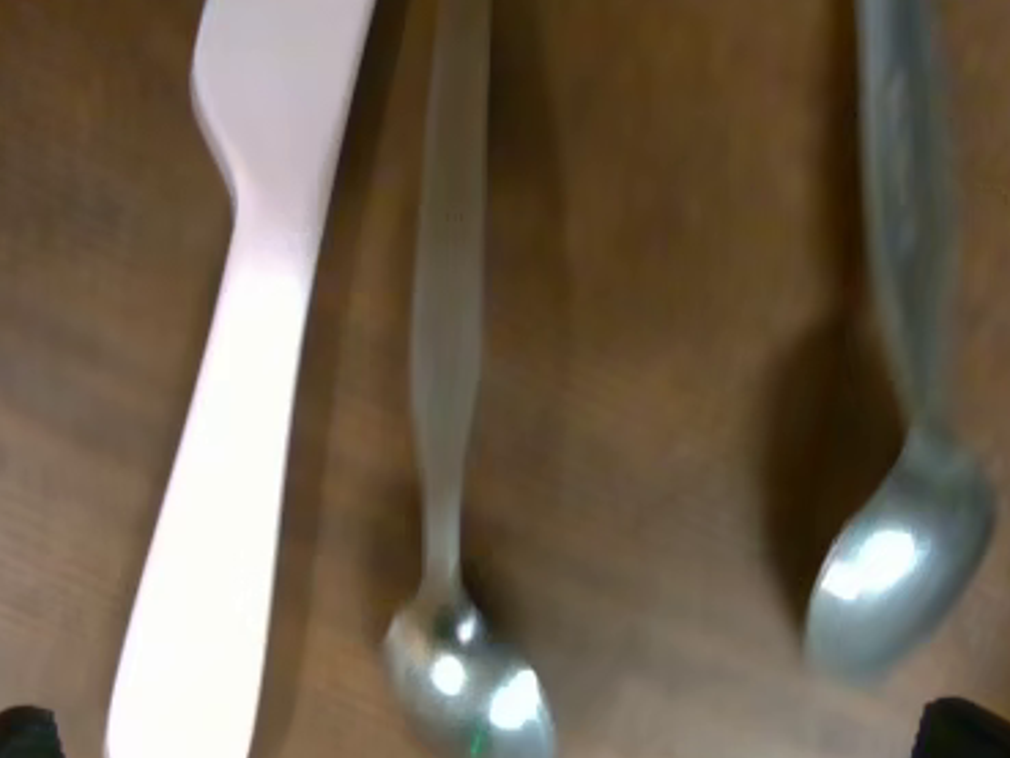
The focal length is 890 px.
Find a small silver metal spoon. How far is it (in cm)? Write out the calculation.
Position in the image: (910, 548)
Opposite edges: (894, 664), (938, 60)
Size in pixels = sqrt((938 - 894)^2 + (664 - 60)^2) = 606 px
Real size ≈ 9.2 cm
Distance = focal length * real size / size in pixels = 890 * 9.2 / 606 = 13.5 cm
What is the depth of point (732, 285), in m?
0.136
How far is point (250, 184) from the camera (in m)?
0.130
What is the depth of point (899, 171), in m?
0.132
